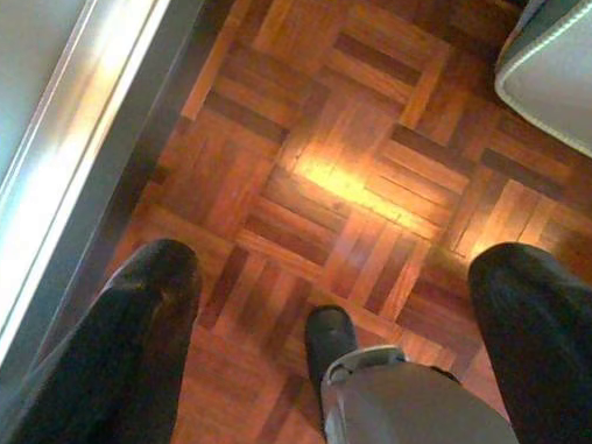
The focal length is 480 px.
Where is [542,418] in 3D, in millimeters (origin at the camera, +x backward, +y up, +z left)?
(-74, -32, -40)

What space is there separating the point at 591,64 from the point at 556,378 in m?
0.402

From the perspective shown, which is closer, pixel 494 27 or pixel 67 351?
pixel 67 351

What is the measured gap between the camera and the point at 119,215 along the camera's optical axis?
57.8 centimetres

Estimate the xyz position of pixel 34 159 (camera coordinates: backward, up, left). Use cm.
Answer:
(-46.1, 6.0, 25.2)

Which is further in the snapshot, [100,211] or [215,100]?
[215,100]

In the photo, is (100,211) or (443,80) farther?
(443,80)

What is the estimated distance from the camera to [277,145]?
24.54 inches

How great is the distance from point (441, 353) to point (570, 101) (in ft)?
1.112

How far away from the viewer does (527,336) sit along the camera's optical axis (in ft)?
0.260

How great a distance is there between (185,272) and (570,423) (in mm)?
69

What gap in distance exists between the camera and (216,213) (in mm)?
619

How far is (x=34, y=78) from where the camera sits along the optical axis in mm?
420

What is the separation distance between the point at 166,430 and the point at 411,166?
581 millimetres

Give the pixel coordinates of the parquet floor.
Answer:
[358, 170]

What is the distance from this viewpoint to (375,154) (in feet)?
2.050

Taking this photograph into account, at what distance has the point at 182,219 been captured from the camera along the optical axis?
2.019 ft

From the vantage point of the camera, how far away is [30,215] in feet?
1.540
